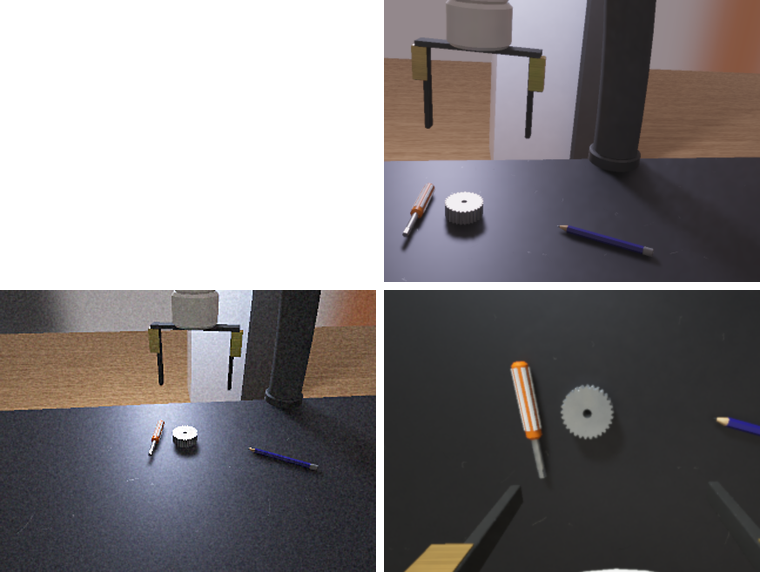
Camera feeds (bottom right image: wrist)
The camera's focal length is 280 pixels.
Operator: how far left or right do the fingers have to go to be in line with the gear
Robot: 2.1 centimeters left
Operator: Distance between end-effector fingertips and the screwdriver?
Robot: 14.1 centimeters
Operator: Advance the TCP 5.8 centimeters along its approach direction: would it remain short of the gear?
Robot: yep
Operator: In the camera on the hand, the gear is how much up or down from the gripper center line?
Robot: 3.6 centimeters up
